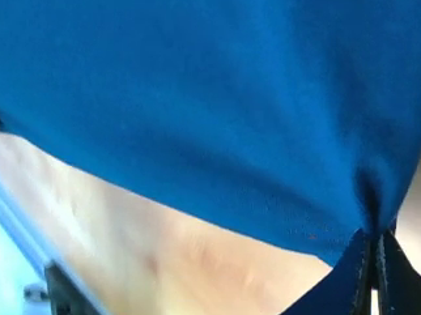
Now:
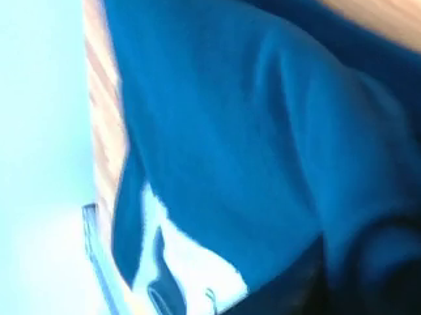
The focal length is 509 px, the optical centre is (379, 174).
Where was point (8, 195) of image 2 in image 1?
out of view
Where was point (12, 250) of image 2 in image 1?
out of view
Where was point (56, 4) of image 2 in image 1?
out of view
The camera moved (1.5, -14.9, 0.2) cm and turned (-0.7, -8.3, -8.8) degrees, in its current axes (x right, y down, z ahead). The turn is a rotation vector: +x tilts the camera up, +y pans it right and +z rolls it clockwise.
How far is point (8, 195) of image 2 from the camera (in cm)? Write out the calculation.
Match in image 1: out of view, so can't triangulate
Depth ~ 59.2 cm
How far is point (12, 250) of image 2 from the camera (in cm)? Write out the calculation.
Match in image 1: out of view, so can't triangulate
Depth ~ 63.7 cm
